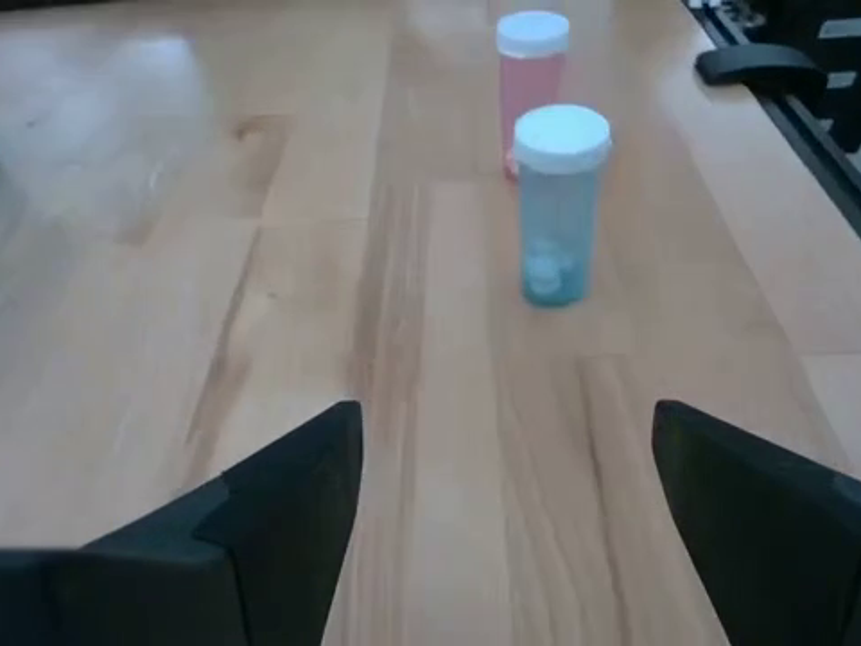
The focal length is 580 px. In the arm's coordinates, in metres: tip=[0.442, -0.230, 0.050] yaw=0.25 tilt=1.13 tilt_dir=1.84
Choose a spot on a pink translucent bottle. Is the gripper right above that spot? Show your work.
Pink translucent bottle: at (531, 29)
Where the gripper would land: (507, 545)
Error right in the picture ≈ 0.017 m
Error up in the picture ≈ 0.160 m
Picture right, in the arm's axes = (cos(yaw), sin(yaw)) = (cos(0.25), sin(0.25)) = (0.969, 0.247)
Picture up, in the arm's axes = (-sin(yaw), cos(yaw)) = (-0.247, 0.969)
Move = error right × picture right + error up × picture up = 0.017 × (0.969, 0.247) + 0.160 × (-0.247, 0.969) = (-0.023, 0.159) m
Target = tip + move = (0.442, -0.230) + (-0.023, 0.159) = (0.419, -0.071) m
Distance to move = √((-0.023)² + 0.159²) = 0.161 m
Lined up (within 0.02 m)? 0.161 ≥ 0.02, so no
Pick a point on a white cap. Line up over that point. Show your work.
White cap: at (564, 142)
Where the gripper would land: (507, 545)
Error right in the picture ≈ 0.019 m
Error up in the picture ≈ 0.082 m
Picture right, in the arm's axes = (cos(yaw), sin(yaw)) = (cos(0.25), sin(0.25)) = (0.969, 0.247)
Picture up, in the arm's axes = (-sin(yaw), cos(yaw)) = (-0.247, 0.969)
Move = error right × picture right + error up × picture up = 0.019 × (0.969, 0.247) + 0.082 × (-0.247, 0.969) = (-0.002, 0.084) m
Target = tip + move = (0.442, -0.230) + (-0.002, 0.084) = (0.440, -0.146) m
Distance to move = √((-0.002)² + 0.084²) = 0.084 m
Lined up to begin with (within 0.02 m)? 0.084 ≥ 0.02, so no
